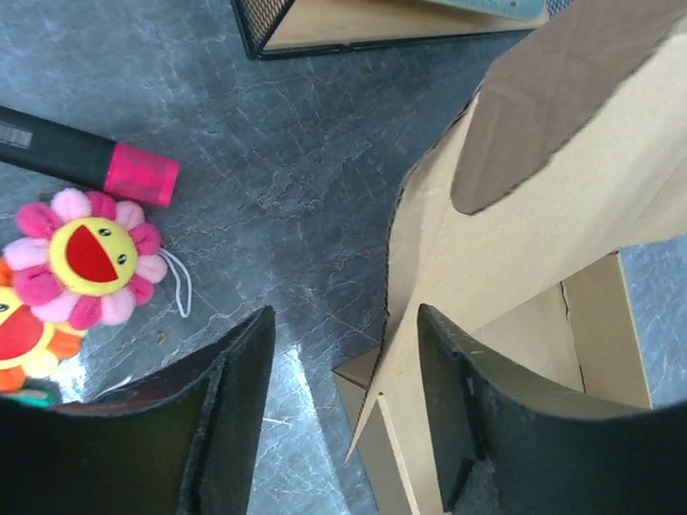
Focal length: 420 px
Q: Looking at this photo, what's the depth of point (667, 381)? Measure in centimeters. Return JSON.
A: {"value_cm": 51.9}
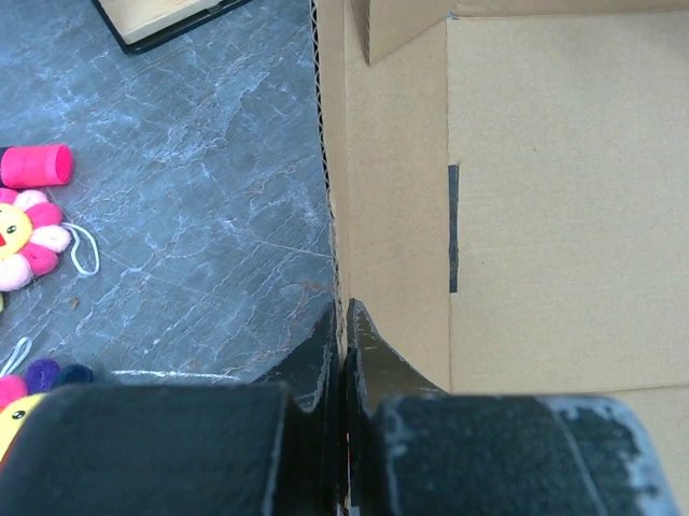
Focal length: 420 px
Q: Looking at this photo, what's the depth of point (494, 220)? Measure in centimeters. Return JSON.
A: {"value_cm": 19.2}
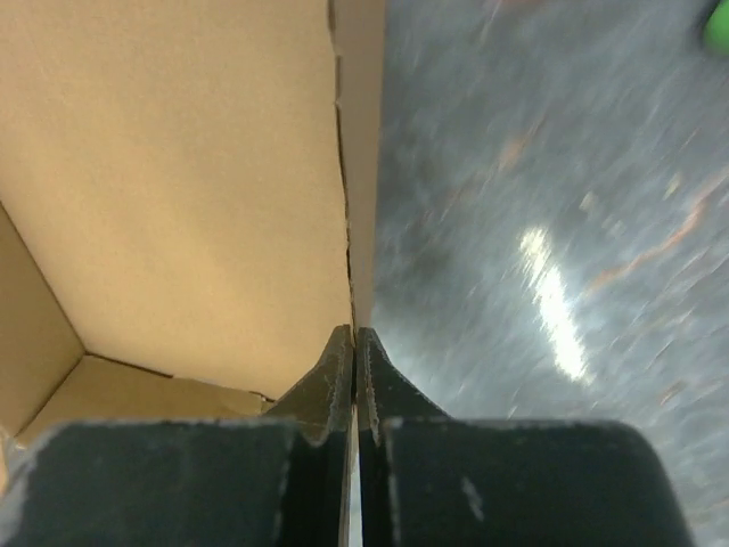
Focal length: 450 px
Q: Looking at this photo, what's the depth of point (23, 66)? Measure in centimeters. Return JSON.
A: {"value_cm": 17.3}
